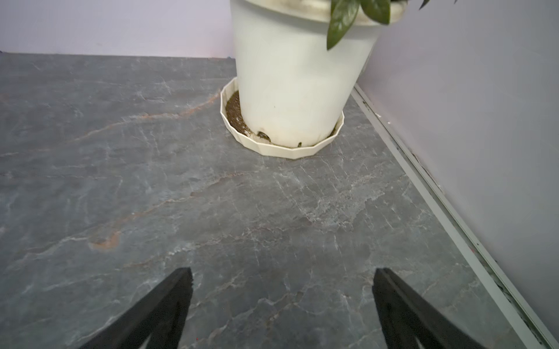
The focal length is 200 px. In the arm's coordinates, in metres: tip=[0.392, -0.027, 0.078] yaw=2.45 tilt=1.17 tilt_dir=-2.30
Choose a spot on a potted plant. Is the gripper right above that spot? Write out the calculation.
Potted plant: at (300, 67)
Where the gripper would land: (272, 304)
Offset right in the image ~ 0.009 m
Offset up in the image ~ 0.137 m
Image right, in the arm's axes = (cos(yaw), sin(yaw)) = (cos(2.45), sin(2.45)) = (-0.770, 0.638)
Image up, in the arm's axes = (-sin(yaw), cos(yaw)) = (-0.638, -0.770)
Move = offset right * image right + offset up * image up = 0.009 * (-0.770, 0.638) + 0.137 * (-0.638, -0.770) = (-0.094, -0.100) m
Goal = tip + move = (0.392, -0.027) + (-0.094, -0.100) = (0.298, -0.127) m
Distance to move = sqrt((-0.094)**2 + (-0.100)**2) = 0.137 m
Lined up (within 0.02 m)? 0.137 >= 0.02, so no
